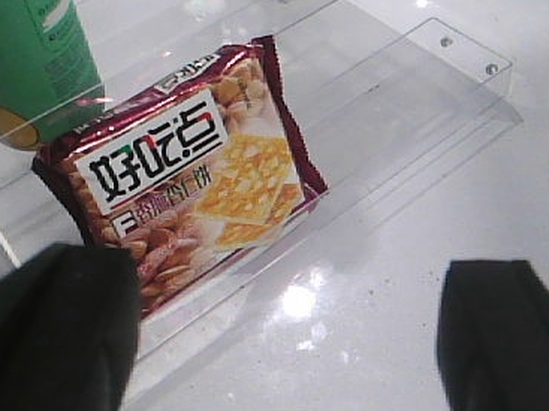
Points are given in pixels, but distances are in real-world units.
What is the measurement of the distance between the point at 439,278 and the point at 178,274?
0.154 m

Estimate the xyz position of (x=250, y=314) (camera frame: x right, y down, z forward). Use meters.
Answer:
(-0.014, 0.064, 0.441)

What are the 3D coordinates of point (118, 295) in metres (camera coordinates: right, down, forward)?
(-0.022, 0.012, 0.105)

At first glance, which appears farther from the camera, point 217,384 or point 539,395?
point 217,384

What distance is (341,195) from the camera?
49.0 centimetres

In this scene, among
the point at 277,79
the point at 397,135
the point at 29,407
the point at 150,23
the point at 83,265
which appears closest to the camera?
the point at 29,407

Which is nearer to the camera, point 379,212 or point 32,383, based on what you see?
point 32,383

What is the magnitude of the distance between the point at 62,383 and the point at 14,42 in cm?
29.4

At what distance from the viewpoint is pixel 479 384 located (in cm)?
9.4

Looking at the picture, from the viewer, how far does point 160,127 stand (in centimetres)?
37.8

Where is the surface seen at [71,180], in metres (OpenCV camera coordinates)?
(-0.100, -0.013, 0.366)

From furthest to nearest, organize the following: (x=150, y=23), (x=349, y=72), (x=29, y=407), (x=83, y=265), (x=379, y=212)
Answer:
(x=150, y=23) > (x=349, y=72) > (x=379, y=212) > (x=83, y=265) > (x=29, y=407)

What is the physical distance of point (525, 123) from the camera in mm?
512

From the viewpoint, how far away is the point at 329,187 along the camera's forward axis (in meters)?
0.495

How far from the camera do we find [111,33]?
619 mm

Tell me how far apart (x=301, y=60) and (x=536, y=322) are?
50.0 cm

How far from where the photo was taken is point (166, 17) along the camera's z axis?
0.627 m

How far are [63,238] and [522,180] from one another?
305 millimetres

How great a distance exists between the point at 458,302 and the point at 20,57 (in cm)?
30.2

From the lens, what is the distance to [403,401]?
15.78 inches

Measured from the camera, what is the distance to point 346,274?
45.2 centimetres

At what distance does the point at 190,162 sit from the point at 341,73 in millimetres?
210

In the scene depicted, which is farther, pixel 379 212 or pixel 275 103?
pixel 379 212
